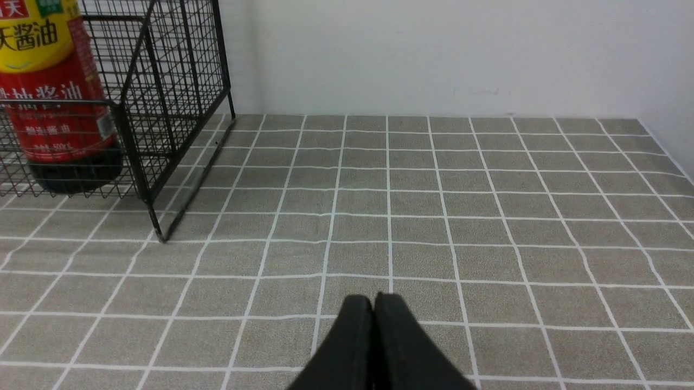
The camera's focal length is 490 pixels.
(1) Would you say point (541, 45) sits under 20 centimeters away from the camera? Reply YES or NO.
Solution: NO.
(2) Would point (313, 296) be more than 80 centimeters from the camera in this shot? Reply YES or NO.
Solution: NO.
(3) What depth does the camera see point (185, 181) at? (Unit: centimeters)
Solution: ~45.1 centimeters.
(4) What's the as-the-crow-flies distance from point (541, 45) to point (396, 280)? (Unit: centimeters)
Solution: ~33.1 centimeters.
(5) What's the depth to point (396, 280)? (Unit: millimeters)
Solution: ~351 millimeters.
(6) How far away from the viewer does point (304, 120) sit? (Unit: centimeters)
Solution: ~56.3 centimeters.
